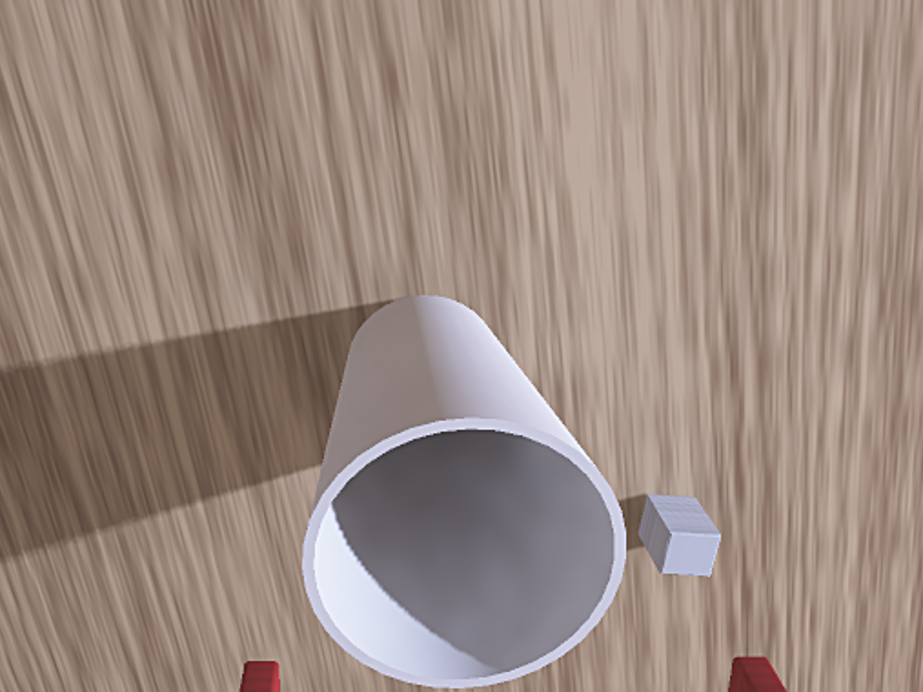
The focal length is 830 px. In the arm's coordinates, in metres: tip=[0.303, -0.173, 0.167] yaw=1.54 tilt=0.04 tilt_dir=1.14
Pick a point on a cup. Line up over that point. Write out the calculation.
Cup: pixel (454, 508)
Where the gripper would land: (400, 240)
Error right in the picture: about 0.014 m
Error up in the picture: about -0.082 m
Picture right, in the arm's axes = (cos(yaw), sin(yaw)) = (cos(1.54), sin(1.54)) = (0.031, 1.000)
Picture up, in the arm's axes = (-sin(yaw), cos(yaw)) = (-1.000, 0.031)
Move = error right * picture right + error up * picture up = 0.014 * (0.031, 1.000) + (-0.082) * (-1.000, 0.031) = (0.082, 0.011) m
Target = tip + move = (0.303, -0.173) + (0.082, 0.011) = (0.385, -0.162) m
Length of the move = sqrt(0.082^2 + 0.011^2) = 0.083 m
Lined up before the move (within 0.02 m)? 0.083 >= 0.02, so no
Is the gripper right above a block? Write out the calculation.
Block: pixel (678, 534)
Where the gripper would land: (400, 240)
Error right in the picture: about 0.104 m
Error up in the picture: about -0.113 m
Picture right, in the arm's axes = (cos(yaw), sin(yaw)) = (cos(1.54), sin(1.54)) = (0.031, 1.000)
Picture up, in the arm's axes = (-sin(yaw), cos(yaw)) = (-1.000, 0.031)
Move = error right * picture right + error up * picture up = 0.104 * (0.031, 1.000) + (-0.113) * (-1.000, 0.031) = (0.116, 0.100) m
Target = tip + move = (0.303, -0.173) + (0.116, 0.100) = (0.419, -0.073) m
Length of the move = sqrt(0.116^2 + 0.100^2) = 0.153 m
Lined up (within 0.02 m)? 0.153 >= 0.02, so no
